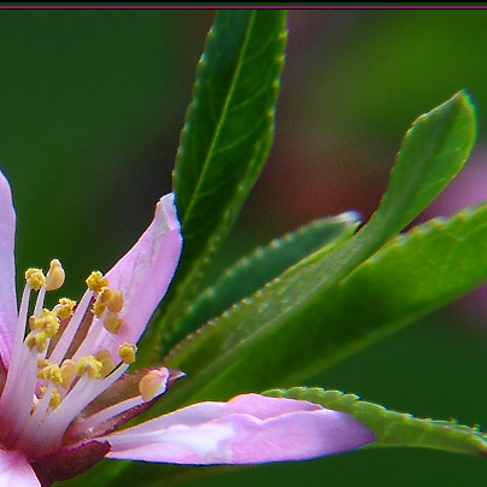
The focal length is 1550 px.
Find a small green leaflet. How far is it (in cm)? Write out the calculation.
Position in the image: (224, 134)
Edges: (166, 324), (258, 11)
Size in the image = √((258 − 166)² + (324 − 11)²) = 326 px
Actual size ≈ 1.4 cm
Depth = focal length × actual size / size in the image = 1550 × 1.4 / 326 = 6.7 cm
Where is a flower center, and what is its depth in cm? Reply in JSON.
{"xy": [65, 363], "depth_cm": 6.5}
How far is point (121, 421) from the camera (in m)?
0.063
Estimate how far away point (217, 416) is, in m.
0.060
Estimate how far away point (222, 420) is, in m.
0.059
